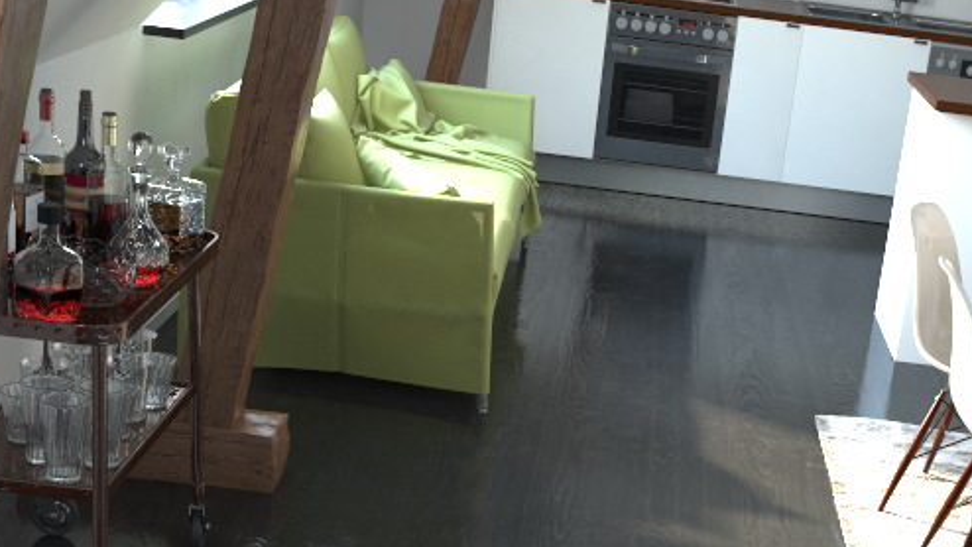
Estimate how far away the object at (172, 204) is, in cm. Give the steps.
Opposite edges: (173, 145), (173, 250)
True size ≈ 21.7 cm
Size in the image = 250 - 145 = 105 px
Focal length ≈ 1740 px
Depth = focal length * true size / size in the image = 1740 * 21.7 / 105 = 359.6 cm
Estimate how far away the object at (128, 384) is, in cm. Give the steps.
Opposite edges: (128, 352), (125, 424)
True size ≈ 14.5 cm
Size in the image = sqrt((128 - 125)^2 + (424 - 352)^2) = 72 px
Depth = focal length * true size / size in the image = 1740 * 14.5 / 72 = 350.4 cm
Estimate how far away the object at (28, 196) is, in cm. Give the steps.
Opposite edges: (22, 131), (15, 254)
True size ≈ 23.5 cm
Size in the image = sqrt((22 - 15)^2 + (254 - 131)^2) = 123 px
Depth = focal length * true size / size in the image = 1740 * 23.5 / 123 = 332.4 cm
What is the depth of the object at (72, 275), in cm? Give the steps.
Opposite edges: (12, 274), (128, 274)
True size ≈ 21.0 cm
Size in the image = 128 - 12 = 116 px
Depth = focal length * true size / size in the image = 1740 * 21.0 / 116 = 315.0 cm
